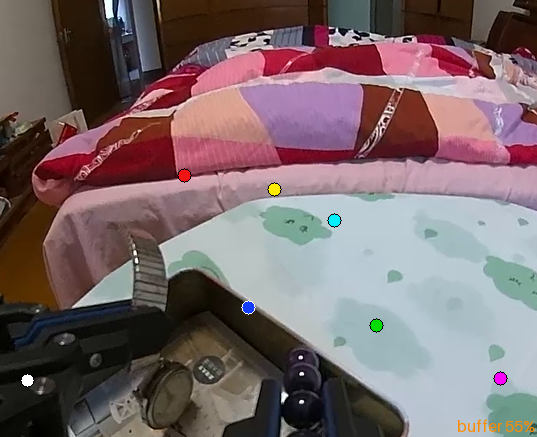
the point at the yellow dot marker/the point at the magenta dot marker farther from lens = The point at the yellow dot marker.
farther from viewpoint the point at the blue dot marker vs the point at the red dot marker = The point at the red dot marker.
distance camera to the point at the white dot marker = 72mm.
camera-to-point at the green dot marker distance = 221mm.
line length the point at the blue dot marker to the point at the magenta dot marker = 154mm.
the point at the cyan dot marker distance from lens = 313mm.
